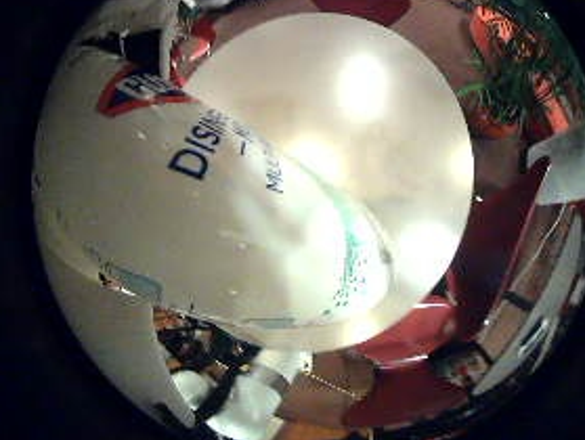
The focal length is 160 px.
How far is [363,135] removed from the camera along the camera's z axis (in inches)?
8.49

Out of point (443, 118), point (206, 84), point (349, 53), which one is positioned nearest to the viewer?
point (443, 118)

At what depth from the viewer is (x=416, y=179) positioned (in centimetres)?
19.1

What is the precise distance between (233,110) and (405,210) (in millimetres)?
427

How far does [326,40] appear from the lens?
0.216 metres

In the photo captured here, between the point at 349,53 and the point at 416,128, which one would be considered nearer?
the point at 416,128

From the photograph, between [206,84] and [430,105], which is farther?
[206,84]

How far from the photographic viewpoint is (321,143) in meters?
0.244

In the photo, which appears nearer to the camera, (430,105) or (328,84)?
(430,105)

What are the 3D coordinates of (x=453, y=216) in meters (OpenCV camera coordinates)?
(0.249, 0.011, 0.171)

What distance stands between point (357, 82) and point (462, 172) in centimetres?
25.6

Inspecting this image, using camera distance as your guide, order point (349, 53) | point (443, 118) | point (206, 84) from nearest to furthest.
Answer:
point (443, 118), point (349, 53), point (206, 84)

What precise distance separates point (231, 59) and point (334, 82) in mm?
405

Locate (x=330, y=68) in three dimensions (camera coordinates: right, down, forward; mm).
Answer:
(66, -310, 222)

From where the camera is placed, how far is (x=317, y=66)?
232mm

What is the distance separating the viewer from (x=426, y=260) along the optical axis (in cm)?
19.6

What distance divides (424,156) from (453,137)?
0.245ft

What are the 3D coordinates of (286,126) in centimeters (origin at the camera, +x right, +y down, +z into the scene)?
(-1.7, -17.4, 26.7)

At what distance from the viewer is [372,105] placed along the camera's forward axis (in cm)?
20.3

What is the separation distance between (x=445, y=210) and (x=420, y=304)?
62.0cm

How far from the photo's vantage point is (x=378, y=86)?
0.192 metres

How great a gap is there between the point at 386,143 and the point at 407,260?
0.634 feet

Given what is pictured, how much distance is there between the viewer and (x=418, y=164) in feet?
0.611
